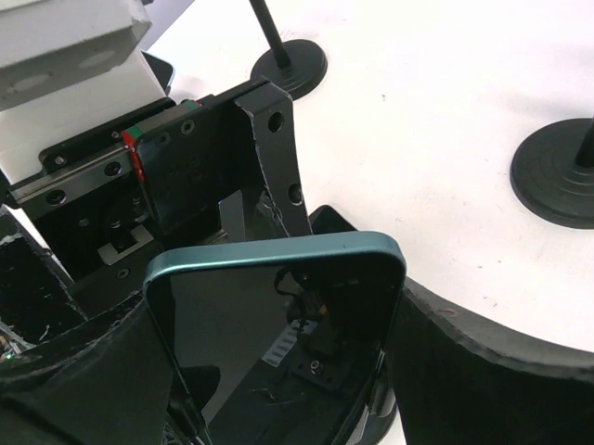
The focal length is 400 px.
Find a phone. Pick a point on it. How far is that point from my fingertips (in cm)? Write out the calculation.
Where the fingertips would meet: at (279, 274), depth ≈ 14.9 cm
Phone: at (272, 310), depth ≈ 11.8 cm
Ahead = object depth - fingertip depth = 11.8 - 14.9 = -3.1 cm
Right of the fingertips ≈ -0.2 cm
Down from the fingertips ≈ 0.7 cm
Distance = √(ahead² + right² + down²) = √((-3.1)² + (-0.2)² + 0.7²) = 3.2 cm
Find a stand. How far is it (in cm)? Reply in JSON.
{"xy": [587, 176], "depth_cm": 34.8}
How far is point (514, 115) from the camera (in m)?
0.42
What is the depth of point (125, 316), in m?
0.10
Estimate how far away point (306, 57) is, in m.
0.55
